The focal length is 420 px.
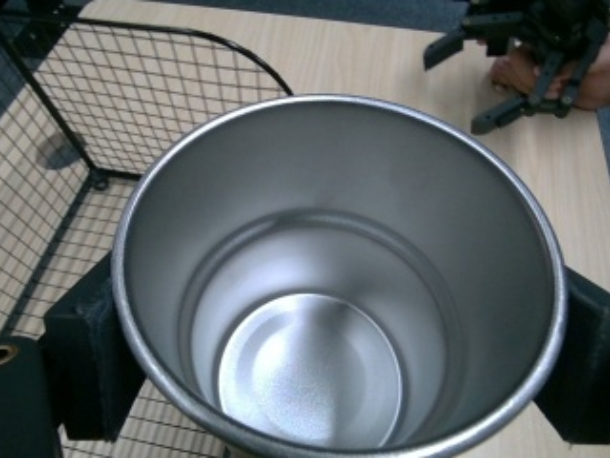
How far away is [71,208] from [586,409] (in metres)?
0.392

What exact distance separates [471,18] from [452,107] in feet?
0.288

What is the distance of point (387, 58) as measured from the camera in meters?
0.469

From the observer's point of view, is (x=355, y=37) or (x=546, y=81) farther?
(x=355, y=37)

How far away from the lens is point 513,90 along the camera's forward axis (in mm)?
444

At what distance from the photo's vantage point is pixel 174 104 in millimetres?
434

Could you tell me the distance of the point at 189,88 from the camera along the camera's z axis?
446mm

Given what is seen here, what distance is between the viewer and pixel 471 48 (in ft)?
1.569

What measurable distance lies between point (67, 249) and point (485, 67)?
18.16 inches

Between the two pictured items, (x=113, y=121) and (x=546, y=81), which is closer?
(x=546, y=81)

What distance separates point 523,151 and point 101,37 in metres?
0.490

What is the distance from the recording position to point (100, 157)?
0.399 m

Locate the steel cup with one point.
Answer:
(338, 287)

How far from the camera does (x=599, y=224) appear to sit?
363mm

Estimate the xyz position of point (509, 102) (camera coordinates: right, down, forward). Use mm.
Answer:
(164, -102, 339)

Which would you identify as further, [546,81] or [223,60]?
[223,60]

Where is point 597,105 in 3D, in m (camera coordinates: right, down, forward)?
(0.287, -0.121, 0.418)

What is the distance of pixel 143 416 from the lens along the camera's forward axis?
281 mm
